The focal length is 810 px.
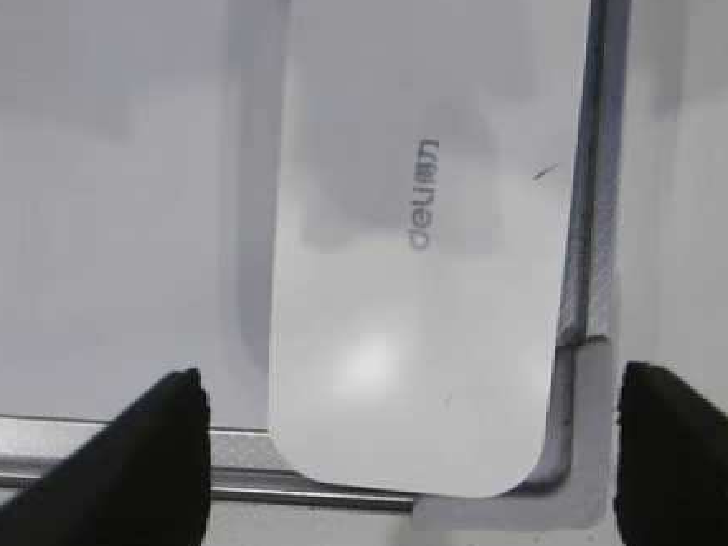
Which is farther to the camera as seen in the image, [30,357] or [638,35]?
[30,357]

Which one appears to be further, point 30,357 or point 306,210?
point 30,357

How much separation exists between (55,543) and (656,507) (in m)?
0.071

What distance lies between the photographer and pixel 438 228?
0.166 metres

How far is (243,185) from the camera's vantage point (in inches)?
7.99

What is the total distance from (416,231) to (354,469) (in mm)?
56

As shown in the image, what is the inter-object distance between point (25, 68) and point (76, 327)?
0.066m

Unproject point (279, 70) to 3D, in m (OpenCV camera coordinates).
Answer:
(-0.020, -0.049, 0.197)

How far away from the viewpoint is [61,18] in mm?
202

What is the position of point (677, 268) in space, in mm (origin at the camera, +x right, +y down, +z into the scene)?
(78, -1, 198)

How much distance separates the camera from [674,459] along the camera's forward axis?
0.097m

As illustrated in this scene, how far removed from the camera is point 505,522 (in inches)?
7.81

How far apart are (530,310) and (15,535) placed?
0.111m

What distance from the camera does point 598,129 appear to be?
187mm

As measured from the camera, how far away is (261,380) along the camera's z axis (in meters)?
0.209

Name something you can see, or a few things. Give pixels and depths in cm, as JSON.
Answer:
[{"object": "eraser", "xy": [421, 182], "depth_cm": 16.6}]

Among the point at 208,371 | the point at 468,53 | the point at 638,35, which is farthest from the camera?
the point at 208,371

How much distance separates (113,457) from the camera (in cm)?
9.4
